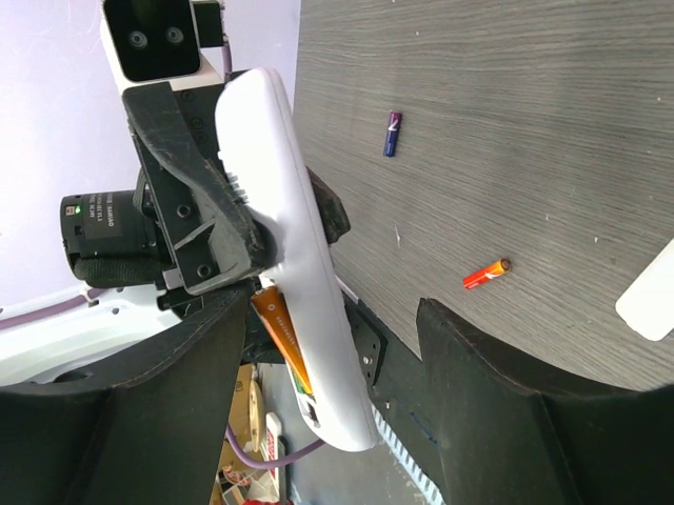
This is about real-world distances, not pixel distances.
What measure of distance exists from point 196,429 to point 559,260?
0.24 meters

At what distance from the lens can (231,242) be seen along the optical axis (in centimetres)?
14.7

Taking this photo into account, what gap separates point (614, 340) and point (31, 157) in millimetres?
692

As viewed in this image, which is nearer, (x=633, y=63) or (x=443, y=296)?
(x=633, y=63)

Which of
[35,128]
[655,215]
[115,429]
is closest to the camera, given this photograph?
[115,429]

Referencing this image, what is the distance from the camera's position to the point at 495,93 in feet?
0.97

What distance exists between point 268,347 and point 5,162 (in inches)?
17.69

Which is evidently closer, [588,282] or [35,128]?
[588,282]

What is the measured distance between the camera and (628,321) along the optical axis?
0.23 metres

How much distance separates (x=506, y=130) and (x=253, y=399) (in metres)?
0.82

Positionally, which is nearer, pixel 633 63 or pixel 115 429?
pixel 115 429

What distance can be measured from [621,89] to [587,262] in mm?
97

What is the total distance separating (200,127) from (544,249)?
0.22 metres

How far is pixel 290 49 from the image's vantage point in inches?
24.66

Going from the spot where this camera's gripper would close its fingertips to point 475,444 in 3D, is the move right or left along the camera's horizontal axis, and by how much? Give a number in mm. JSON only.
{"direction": "right", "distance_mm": 31}

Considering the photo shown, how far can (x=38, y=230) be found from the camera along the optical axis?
0.60 meters

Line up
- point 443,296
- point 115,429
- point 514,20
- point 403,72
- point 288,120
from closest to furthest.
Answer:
1. point 115,429
2. point 288,120
3. point 514,20
4. point 443,296
5. point 403,72

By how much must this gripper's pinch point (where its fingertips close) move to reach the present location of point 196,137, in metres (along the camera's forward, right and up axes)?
(0.054, -0.068, 0.075)

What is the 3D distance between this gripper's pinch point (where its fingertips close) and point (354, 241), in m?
0.35

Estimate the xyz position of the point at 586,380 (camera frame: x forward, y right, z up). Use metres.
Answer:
(0.072, 0.044, -0.023)

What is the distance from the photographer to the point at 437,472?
1.251ft

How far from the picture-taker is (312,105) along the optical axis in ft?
1.87

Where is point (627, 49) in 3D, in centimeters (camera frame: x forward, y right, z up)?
(21.7, 15.3, 10.7)

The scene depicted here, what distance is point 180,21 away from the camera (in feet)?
0.68

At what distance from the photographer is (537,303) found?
0.912 feet

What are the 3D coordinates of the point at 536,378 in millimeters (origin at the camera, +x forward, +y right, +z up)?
(73, 35, -22)

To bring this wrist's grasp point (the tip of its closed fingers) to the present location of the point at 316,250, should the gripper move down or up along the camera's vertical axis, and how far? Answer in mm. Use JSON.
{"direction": "up", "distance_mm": 18}
